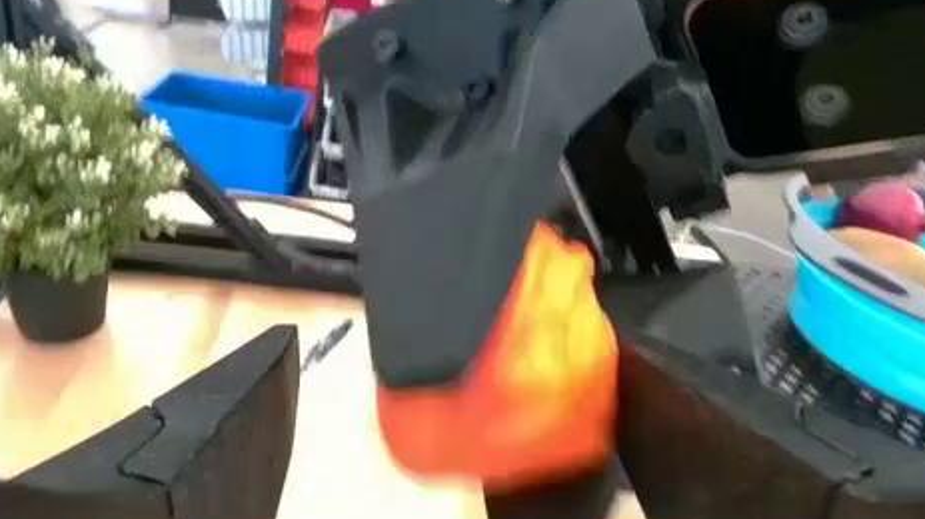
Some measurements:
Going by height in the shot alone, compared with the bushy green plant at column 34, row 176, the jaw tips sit lower.
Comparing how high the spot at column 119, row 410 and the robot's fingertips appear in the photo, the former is lower.
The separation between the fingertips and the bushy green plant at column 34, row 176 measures 0.375 meters.
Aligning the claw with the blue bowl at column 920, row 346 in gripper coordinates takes 0.252 meters to the right and 0.103 meters down.
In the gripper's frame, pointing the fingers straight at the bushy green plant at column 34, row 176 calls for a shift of 0.229 meters to the left and 0.049 meters down.
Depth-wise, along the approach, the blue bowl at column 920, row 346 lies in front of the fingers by 0.178 meters.
